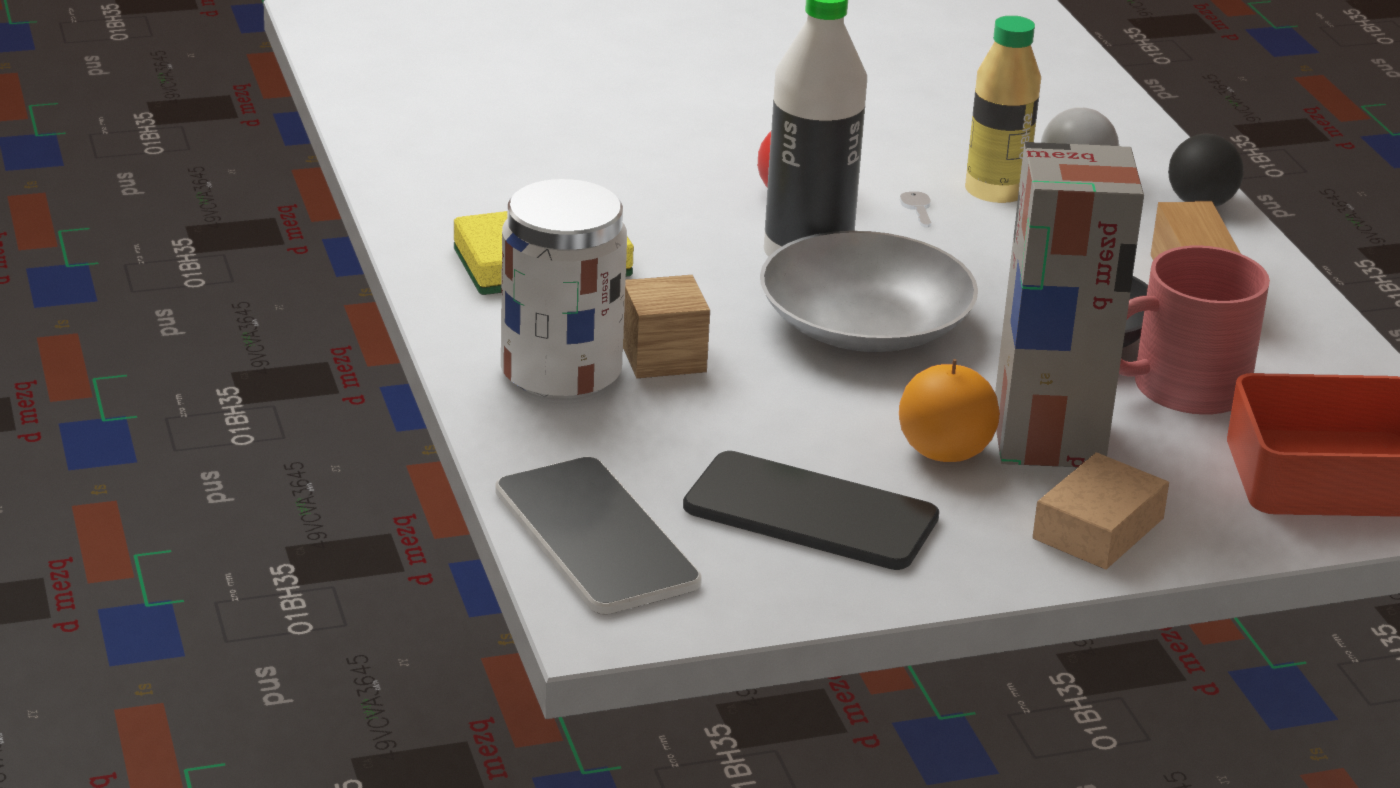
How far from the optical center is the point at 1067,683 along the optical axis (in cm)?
302.0

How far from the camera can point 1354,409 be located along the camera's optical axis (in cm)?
193.0

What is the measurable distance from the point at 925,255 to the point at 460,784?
98.4 centimetres

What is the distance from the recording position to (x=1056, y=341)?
1.840 m

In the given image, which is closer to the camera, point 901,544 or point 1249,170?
point 901,544

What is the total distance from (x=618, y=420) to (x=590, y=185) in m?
0.157

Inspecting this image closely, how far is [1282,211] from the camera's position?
3.959 meters

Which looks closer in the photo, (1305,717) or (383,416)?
(1305,717)

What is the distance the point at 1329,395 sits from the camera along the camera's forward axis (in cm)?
192.4

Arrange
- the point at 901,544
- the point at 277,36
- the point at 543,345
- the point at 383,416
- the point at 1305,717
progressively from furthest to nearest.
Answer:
the point at 383,416 > the point at 1305,717 > the point at 277,36 > the point at 543,345 > the point at 901,544

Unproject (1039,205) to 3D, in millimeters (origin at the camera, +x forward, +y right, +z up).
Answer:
(1790, 210, 117)

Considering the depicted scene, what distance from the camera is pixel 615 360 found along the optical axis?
6.356ft

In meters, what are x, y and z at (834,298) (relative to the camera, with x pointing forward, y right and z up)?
(2.059, 0.096, 0.068)

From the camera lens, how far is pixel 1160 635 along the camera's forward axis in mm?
3101

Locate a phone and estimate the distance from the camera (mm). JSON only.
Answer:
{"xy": [597, 535], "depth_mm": 1783}

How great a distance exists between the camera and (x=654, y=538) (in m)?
1.783

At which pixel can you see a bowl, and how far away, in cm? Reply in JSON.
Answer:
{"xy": [868, 289], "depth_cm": 207.2}

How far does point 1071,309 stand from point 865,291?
269mm

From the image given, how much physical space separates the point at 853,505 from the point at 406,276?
419mm
